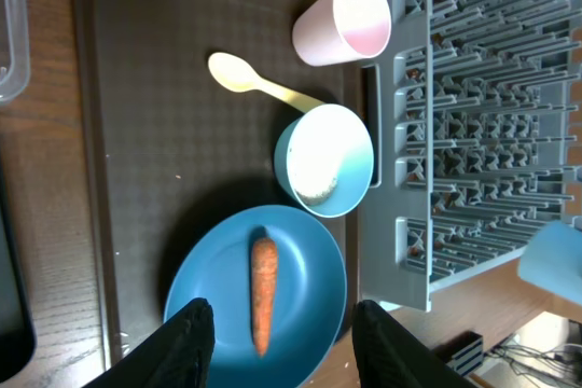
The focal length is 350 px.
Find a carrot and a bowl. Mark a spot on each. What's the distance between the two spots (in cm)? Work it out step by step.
Carrot: at (263, 259), depth ≈ 35.9 cm
Bowl: at (323, 150), depth ≈ 41.0 cm
Difference in the image plane ≈ 13.6 cm
Depth difference = 41.0 − 35.9 = 5.1 cm
Total distance = √(difference in the image plane² + depth difference²) = √(13.6² + 5.1²) = 14.5 cm
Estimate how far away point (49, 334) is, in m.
0.284
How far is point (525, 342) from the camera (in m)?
2.512
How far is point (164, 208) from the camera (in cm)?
32.6
